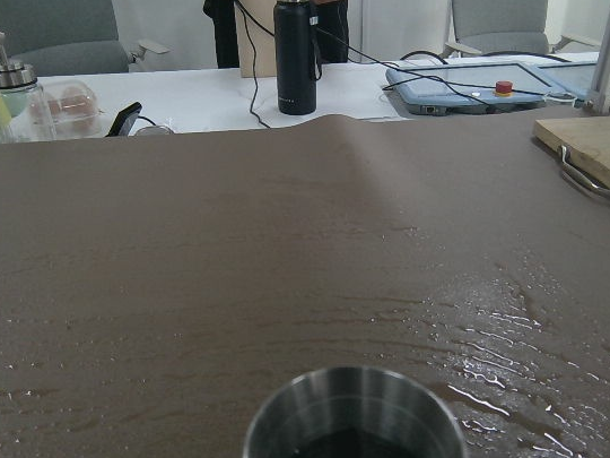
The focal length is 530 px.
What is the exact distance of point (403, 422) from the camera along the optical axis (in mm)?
134

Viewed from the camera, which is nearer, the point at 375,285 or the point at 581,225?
the point at 375,285

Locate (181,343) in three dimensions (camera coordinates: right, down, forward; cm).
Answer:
(-7.2, 6.6, 30.9)

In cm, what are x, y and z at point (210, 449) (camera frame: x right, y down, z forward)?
(-4.4, 10.3, 24.8)

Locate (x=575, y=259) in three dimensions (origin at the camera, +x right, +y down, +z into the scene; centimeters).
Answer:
(19.3, 2.2, 36.8)

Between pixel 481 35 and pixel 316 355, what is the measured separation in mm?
2075

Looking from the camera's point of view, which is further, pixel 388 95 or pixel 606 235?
pixel 388 95

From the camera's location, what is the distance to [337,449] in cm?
14.3

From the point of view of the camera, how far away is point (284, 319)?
0.323 m

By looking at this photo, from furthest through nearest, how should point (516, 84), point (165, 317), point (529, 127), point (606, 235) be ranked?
point (516, 84) → point (529, 127) → point (606, 235) → point (165, 317)

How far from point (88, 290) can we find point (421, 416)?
28.4 cm

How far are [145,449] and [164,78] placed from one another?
1039mm

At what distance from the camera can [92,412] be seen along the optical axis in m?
0.268

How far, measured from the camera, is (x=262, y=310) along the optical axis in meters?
0.331

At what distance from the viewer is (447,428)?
4.81 inches

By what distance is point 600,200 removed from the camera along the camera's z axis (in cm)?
44.1

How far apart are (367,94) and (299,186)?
0.628 meters

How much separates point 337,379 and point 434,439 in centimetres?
2.8

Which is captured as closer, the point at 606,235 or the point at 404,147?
the point at 606,235

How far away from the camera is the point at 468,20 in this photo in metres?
2.032

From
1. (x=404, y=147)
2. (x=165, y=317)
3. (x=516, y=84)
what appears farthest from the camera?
(x=516, y=84)

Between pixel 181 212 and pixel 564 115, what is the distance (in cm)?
45.5

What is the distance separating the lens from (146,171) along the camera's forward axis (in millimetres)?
510
